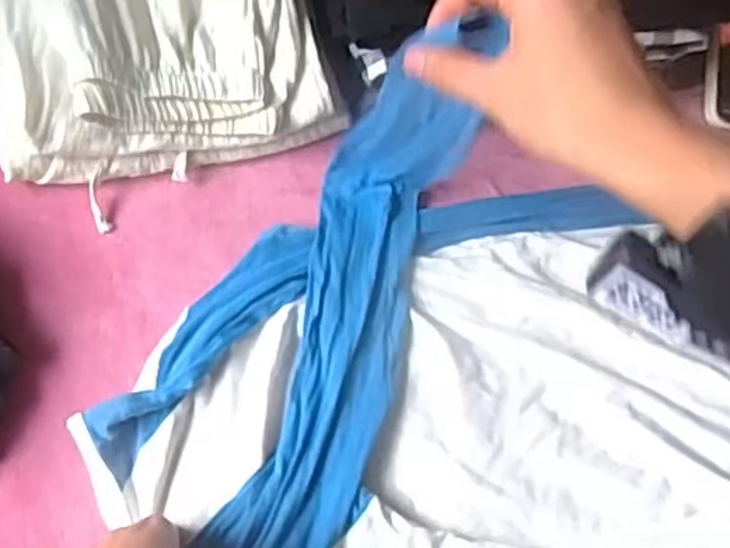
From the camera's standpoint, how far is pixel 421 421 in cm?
61.5

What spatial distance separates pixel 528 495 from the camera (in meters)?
0.61

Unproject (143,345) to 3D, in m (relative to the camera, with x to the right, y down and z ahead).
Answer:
(-0.160, 0.052, 0.602)

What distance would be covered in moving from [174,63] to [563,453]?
393 millimetres

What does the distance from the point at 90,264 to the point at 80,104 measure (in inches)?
4.76

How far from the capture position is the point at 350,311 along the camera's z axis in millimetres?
624

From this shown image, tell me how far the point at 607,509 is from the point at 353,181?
276 millimetres

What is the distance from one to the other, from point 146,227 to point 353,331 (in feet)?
0.57

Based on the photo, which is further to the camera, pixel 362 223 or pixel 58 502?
pixel 362 223

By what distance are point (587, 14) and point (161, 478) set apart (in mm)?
388

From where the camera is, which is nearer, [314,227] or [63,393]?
[63,393]

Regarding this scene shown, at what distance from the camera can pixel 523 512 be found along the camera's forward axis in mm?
605

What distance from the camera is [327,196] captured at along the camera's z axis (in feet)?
2.16

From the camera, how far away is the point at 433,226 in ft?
2.19

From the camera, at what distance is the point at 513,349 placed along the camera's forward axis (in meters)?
0.65

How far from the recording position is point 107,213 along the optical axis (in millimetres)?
633

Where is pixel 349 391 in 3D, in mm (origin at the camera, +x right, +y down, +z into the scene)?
(-14, 79, 606)

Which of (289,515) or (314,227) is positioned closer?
(289,515)

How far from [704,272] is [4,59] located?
0.54m

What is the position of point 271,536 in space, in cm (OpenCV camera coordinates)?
(-6.3, 16.3, 55.7)

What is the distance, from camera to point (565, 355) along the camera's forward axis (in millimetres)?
650
